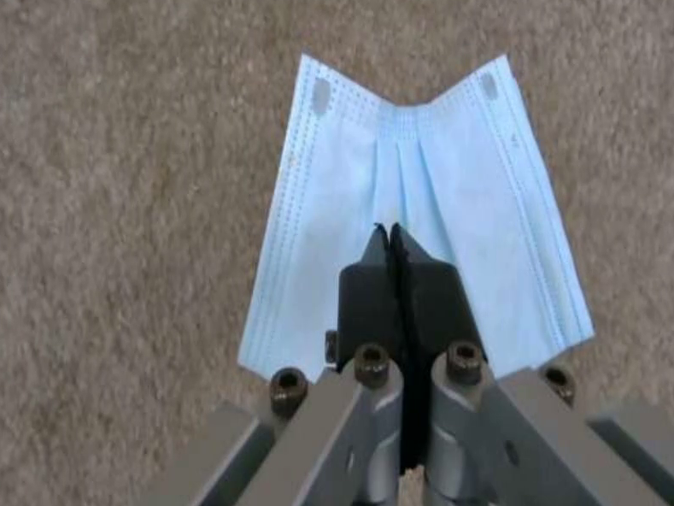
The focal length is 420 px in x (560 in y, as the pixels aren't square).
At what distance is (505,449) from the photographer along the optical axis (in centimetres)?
7.8

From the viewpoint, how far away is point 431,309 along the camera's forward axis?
0.357 feet

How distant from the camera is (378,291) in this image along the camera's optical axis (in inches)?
4.59

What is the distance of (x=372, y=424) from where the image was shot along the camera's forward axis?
88 mm

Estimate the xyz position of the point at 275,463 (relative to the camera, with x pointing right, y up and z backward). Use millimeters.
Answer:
(-10, -26, -67)

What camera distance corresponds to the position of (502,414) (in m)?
0.078

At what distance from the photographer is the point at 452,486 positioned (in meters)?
0.095

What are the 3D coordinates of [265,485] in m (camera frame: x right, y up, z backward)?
(-0.011, -0.027, -0.064)

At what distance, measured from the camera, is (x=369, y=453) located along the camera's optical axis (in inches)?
3.43

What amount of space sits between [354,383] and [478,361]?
0.029 metres

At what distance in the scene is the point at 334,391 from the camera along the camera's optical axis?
8.2 cm

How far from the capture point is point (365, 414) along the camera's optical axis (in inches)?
3.32

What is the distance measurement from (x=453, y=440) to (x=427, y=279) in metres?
0.037

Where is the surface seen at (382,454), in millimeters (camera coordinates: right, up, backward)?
(10, -34, -91)
